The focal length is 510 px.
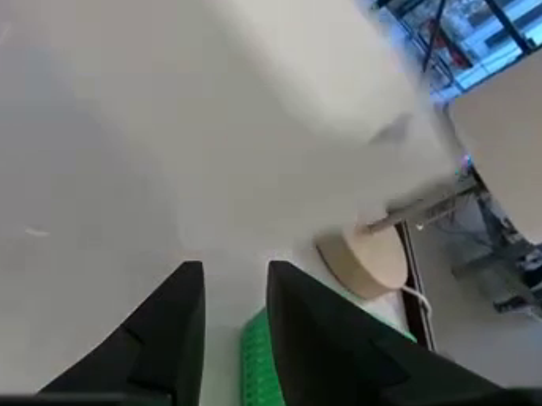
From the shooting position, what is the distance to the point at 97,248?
0.329 m

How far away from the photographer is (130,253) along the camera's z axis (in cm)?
35.0

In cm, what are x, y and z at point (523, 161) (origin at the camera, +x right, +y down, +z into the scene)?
(21.2, -3.5, 47.0)

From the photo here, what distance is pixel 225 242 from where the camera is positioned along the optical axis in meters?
0.440

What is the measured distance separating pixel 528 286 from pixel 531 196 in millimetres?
3734

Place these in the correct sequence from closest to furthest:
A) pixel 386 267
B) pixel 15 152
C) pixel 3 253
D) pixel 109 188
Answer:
pixel 3 253 < pixel 15 152 < pixel 109 188 < pixel 386 267

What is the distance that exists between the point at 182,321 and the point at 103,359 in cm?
1.5

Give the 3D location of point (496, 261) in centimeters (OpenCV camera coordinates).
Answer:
(146.1, 38.4, 360.2)

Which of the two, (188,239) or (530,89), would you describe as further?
(530,89)

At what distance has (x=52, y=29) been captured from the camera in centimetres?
39.5

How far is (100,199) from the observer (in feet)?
1.152

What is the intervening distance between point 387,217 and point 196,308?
0.524 m

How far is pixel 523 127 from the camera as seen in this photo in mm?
467

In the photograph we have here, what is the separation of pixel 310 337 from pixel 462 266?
149.74 inches

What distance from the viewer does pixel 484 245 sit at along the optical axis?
384.9 centimetres

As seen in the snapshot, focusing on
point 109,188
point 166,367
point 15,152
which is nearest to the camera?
point 166,367

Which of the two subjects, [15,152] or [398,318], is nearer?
[15,152]

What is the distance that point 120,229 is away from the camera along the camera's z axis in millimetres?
353

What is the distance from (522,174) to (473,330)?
3.063m

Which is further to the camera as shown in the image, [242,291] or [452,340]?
[452,340]

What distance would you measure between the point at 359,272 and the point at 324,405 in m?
0.481

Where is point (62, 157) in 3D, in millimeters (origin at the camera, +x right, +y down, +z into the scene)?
(-144, -32, 341)

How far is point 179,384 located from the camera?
61 mm
